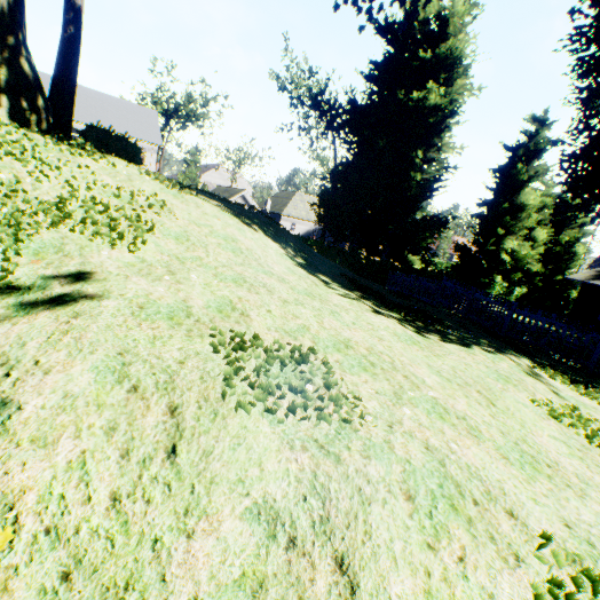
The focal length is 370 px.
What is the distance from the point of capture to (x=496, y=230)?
34349 millimetres

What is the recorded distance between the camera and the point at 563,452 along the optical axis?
13.3 feet

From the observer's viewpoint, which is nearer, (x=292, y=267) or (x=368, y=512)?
(x=368, y=512)

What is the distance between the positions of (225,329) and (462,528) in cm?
269

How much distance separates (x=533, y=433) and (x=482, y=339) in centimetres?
478

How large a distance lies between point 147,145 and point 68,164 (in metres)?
42.1

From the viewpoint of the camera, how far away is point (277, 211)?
62943 mm

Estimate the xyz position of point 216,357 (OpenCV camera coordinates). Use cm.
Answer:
(-74, 52, 320)

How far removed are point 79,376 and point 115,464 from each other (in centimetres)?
71

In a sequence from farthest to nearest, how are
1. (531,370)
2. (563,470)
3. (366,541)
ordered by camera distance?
(531,370), (563,470), (366,541)

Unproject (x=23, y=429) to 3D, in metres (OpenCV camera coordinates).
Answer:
(-1.63, 0.77, 2.05)

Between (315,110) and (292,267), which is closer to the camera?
(292,267)

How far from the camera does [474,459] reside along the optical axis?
319 centimetres

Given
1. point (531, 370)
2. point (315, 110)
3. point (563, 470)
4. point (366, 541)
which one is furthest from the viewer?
point (315, 110)

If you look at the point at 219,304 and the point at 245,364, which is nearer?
the point at 245,364

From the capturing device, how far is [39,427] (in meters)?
2.06

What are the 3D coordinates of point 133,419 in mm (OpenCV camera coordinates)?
(-1099, 790, 2325)

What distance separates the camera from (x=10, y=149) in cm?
622

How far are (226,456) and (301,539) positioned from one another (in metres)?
0.69

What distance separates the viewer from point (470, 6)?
104 feet

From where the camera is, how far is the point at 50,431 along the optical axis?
2.05m

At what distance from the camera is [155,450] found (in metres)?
2.27

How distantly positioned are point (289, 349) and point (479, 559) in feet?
7.82
